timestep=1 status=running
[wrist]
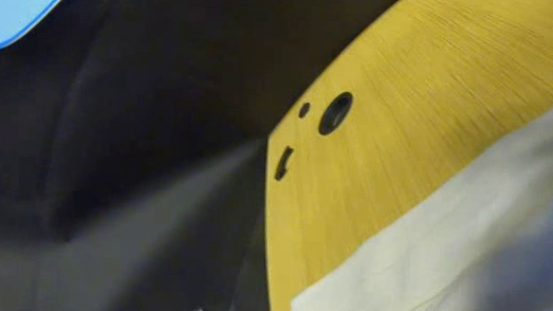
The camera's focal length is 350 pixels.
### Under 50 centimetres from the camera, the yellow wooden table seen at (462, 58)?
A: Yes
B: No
A

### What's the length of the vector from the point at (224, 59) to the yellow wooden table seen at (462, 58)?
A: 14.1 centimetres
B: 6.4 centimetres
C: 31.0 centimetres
C

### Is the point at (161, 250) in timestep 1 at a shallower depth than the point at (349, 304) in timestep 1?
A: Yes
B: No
B

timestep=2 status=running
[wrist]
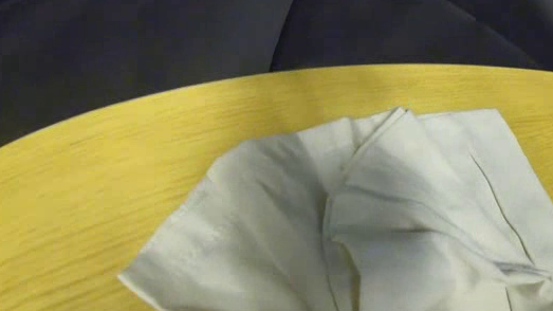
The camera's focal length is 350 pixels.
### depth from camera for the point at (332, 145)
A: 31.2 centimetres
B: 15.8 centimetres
B

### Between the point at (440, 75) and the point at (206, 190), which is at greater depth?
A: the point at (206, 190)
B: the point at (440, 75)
B

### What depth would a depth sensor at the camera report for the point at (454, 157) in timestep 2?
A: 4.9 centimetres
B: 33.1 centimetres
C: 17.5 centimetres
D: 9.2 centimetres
C

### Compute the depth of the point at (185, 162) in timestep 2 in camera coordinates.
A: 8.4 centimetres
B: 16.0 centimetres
B

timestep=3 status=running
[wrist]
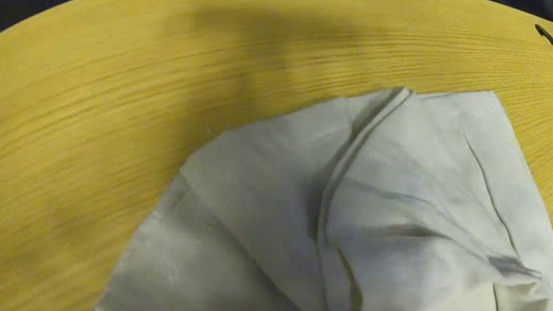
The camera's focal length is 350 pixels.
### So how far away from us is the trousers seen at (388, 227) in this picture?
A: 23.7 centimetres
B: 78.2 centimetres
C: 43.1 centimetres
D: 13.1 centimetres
D

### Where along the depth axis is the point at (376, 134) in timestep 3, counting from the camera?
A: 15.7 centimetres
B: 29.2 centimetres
A

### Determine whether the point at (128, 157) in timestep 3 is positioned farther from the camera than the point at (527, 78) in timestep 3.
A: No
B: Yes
A

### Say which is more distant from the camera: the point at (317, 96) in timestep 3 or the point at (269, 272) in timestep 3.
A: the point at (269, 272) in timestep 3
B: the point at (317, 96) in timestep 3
B

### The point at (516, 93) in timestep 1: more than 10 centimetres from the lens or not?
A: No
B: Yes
B

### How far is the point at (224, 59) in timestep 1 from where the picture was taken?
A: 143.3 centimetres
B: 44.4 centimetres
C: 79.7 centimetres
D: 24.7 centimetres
B

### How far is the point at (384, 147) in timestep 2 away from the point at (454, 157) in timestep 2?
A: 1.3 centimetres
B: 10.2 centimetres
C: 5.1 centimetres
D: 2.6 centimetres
C

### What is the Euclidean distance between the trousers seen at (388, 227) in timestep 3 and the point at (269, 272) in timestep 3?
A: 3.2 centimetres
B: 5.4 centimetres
B

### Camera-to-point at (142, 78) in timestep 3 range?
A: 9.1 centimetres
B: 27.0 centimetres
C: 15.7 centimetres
C

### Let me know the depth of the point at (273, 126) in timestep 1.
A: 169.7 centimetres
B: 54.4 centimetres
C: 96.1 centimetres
B

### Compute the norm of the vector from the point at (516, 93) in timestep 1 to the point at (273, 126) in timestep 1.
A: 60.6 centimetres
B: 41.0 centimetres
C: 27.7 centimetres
B

